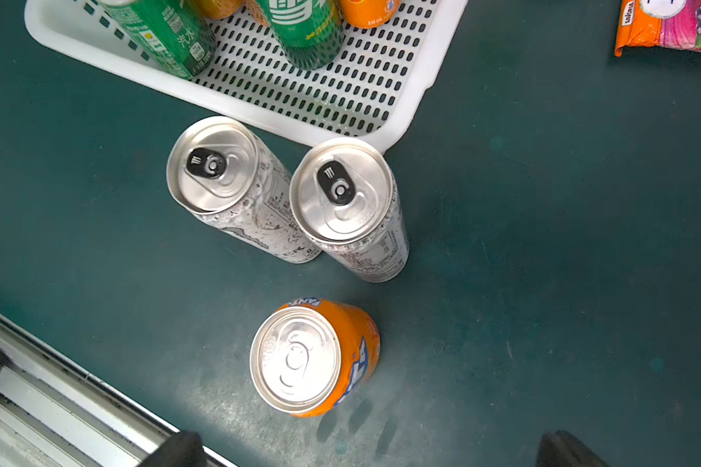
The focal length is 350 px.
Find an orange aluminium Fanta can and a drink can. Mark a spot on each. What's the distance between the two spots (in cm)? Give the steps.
Orange aluminium Fanta can: at (317, 343), depth ≈ 19.9 cm
Drink can: at (226, 178), depth ≈ 19.2 cm
Gap in the image plane ≈ 9.9 cm
Depth gap = 19.9 - 19.2 = 0.7 cm
Straight-line distance = sqrt(gap in the image plane^2 + depth gap^2) = sqrt(9.9^2 + 0.7^2) = 9.9 cm
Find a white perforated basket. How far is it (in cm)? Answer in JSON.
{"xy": [355, 98], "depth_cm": 35.5}
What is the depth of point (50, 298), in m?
0.364
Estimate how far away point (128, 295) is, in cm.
35.2
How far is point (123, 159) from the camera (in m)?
0.385
